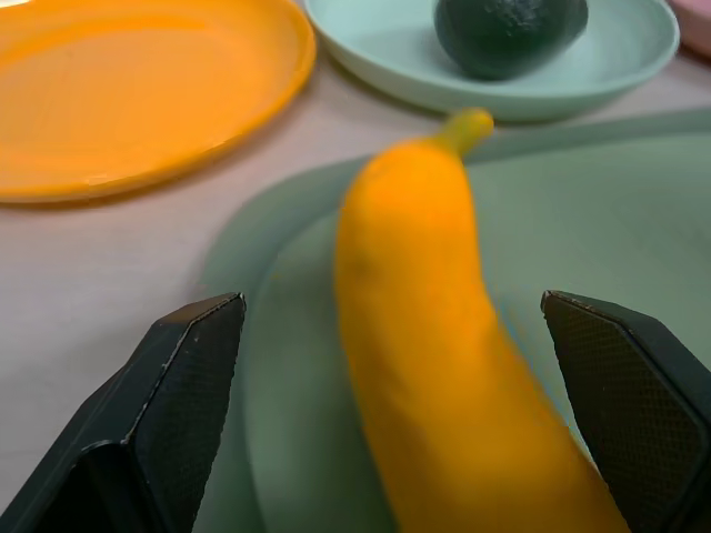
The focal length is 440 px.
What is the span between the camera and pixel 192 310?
8.4 centimetres

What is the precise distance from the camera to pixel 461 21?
198 millimetres

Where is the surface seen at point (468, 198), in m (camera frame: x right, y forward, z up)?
(0.030, 0.117, 0.019)

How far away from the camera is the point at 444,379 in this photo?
8.8 centimetres

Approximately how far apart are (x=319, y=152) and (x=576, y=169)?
0.108 metres

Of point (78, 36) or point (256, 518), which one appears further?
point (78, 36)

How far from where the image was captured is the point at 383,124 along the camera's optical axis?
201 mm

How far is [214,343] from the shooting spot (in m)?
0.082

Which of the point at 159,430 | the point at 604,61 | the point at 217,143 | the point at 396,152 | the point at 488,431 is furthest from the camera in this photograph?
the point at 604,61

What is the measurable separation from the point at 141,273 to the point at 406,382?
0.342ft

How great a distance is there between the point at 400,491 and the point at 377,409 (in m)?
0.016

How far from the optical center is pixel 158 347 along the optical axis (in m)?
0.069

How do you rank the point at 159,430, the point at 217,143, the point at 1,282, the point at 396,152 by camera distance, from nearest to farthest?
the point at 159,430 < the point at 396,152 < the point at 1,282 < the point at 217,143

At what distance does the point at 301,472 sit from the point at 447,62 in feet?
0.692

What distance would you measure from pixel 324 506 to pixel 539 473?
1.84 inches

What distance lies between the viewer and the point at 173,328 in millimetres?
74

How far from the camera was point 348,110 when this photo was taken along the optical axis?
209 millimetres

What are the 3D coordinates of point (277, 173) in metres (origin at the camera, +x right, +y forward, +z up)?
(-0.032, 0.178, 0.039)

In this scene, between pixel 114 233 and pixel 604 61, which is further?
pixel 604 61

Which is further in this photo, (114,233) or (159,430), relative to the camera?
(114,233)

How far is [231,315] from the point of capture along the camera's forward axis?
92mm

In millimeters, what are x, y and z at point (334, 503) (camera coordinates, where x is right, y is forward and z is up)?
(-5, 97, -53)

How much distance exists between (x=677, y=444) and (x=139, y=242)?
0.159 metres
